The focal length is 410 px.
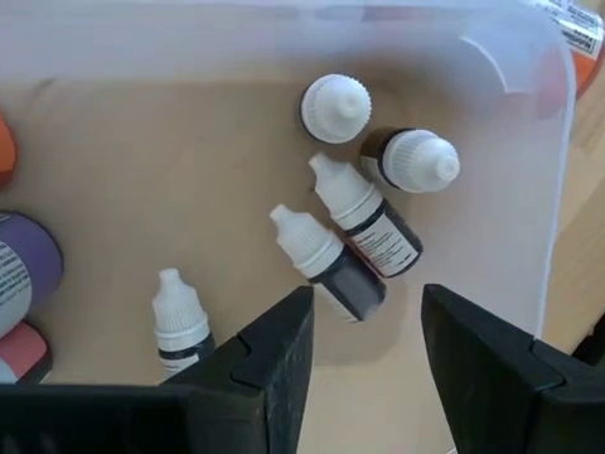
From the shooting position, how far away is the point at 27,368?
130mm

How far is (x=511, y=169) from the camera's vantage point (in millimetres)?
154

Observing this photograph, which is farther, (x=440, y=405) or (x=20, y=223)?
(x=440, y=405)

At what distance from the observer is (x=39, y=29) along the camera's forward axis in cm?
12.9

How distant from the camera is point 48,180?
139 mm

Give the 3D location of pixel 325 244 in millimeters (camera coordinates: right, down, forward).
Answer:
(8, 6, 138)

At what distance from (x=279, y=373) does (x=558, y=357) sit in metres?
0.05

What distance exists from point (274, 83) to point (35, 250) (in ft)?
0.31

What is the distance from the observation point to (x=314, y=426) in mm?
176

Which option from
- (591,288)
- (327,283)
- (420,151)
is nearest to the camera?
(420,151)

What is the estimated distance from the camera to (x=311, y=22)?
13.6 centimetres

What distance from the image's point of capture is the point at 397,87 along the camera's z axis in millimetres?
144

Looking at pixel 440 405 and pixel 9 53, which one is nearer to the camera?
pixel 9 53

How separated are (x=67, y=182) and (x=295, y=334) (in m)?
0.11

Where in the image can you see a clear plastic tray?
(537, 189)

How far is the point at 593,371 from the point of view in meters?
0.06

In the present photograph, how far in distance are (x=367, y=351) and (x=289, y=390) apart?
0.336 feet

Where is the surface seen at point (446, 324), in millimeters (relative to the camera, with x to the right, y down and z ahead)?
(31, 21, 85)
